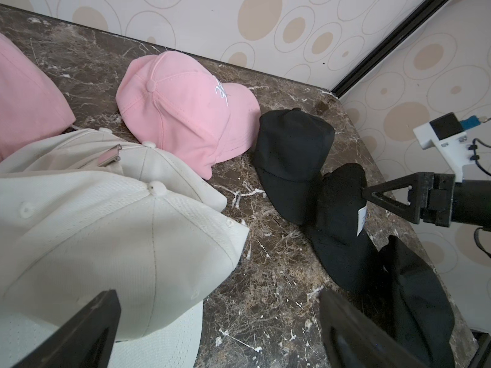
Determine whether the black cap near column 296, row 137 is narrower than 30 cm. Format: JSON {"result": true}
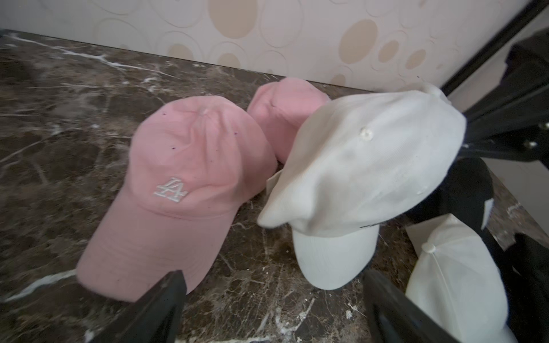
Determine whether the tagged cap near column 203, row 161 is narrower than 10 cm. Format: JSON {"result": false}
